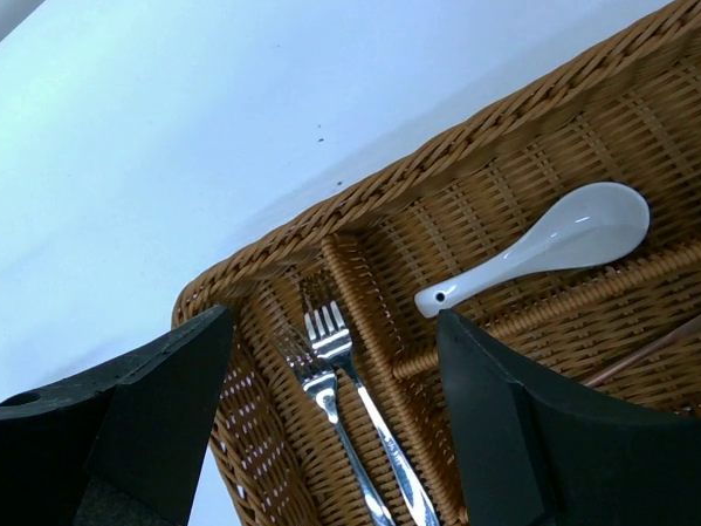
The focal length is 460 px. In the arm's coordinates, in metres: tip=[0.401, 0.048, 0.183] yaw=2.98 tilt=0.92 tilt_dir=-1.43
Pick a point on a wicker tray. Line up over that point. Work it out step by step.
Wicker tray: at (624, 115)
Spot straight below the gripper: (428, 288)
Error right in the image: about 0.109 m
Error up in the image: about 0.100 m
Image right, in the arm's axes = (cos(yaw), sin(yaw)) = (cos(2.98), sin(2.98)) = (-0.987, 0.161)
Image up, in the arm's axes = (-sin(yaw), cos(yaw)) = (-0.161, -0.987)
Move = error right * image right + error up * image up = 0.109 * (-0.987, 0.161) + 0.100 * (-0.161, -0.987) = (-0.124, -0.081) m
New position = tip + move = (0.401, 0.048) + (-0.124, -0.081) = (0.277, -0.033) m
Length of the move = sqrt((-0.124)^2 + (-0.081)^2) = 0.148 m
Lined up before moving (within 0.02 m)? 0.148 >= 0.02, so no
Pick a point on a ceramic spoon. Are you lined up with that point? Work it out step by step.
Ceramic spoon: at (598, 221)
Spot straight below the gripper: (428, 288)
Error right in the image: about 0.094 m
Error up in the image: about 0.040 m
Image right, in the arm's axes = (cos(yaw), sin(yaw)) = (cos(2.98), sin(2.98)) = (-0.987, 0.161)
Image up, in the arm's axes = (-sin(yaw), cos(yaw)) = (-0.161, -0.987)
Move = error right * image right + error up * image up = 0.094 * (-0.987, 0.161) + 0.040 * (-0.161, -0.987) = (-0.099, -0.024) m
New position = tip + move = (0.401, 0.048) + (-0.099, -0.024) = (0.302, 0.024) m
Length of the move = sqrt((-0.099)^2 + (-0.024)^2) = 0.102 m
Lined up (within 0.02 m)? 0.102 >= 0.02, so no
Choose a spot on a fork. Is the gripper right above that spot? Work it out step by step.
Fork: at (317, 378)
Spot straight below the gripper: (428, 288)
Error right in the image: about -0.076 m
Error up in the image: about -0.065 m
Image right, in the arm's axes = (cos(yaw), sin(yaw)) = (cos(2.98), sin(2.98)) = (-0.987, 0.161)
Image up, in the arm's axes = (-sin(yaw), cos(yaw)) = (-0.161, -0.987)
Move = error right * image right + error up * image up = -0.076 * (-0.987, 0.161) + (-0.065) * (-0.161, -0.987) = (0.085, 0.052) m
New position = tip + move = (0.401, 0.048) + (0.085, 0.052) = (0.486, 0.100) m
Length of the move = sqrt(0.085^2 + 0.052^2) = 0.100 m
Lined up (within 0.02 m)? 0.100 >= 0.02, so no
